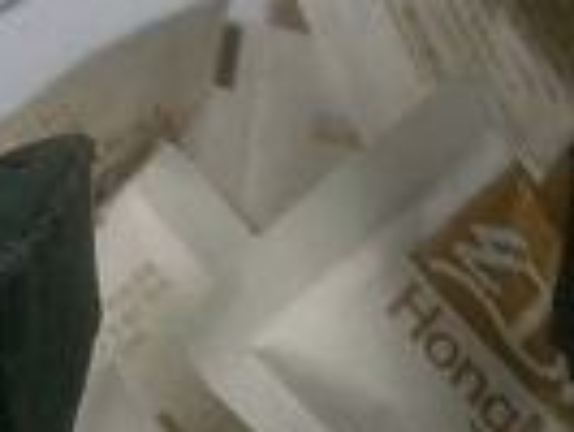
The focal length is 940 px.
Which one is more in the foreground, the point at <507, 66> or the point at <386, 373>?
=> The point at <386, 373>.
The point at <541, 88> and the point at <373, 101>: distance? Round it.
=> 3 cm.
In this picture, how far from the camera is the point at <291, 403>? Round it.
=> 10 cm.
